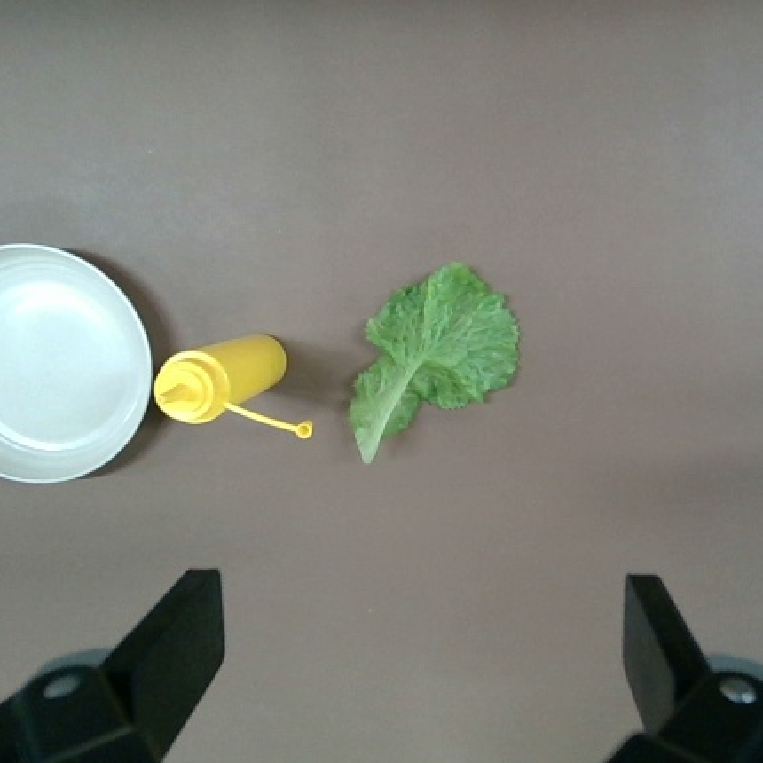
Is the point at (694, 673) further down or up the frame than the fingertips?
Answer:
down
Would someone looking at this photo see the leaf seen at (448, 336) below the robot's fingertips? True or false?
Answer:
false
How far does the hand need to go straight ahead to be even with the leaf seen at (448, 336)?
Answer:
39.9 centimetres
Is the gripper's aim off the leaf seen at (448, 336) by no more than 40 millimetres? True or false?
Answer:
true
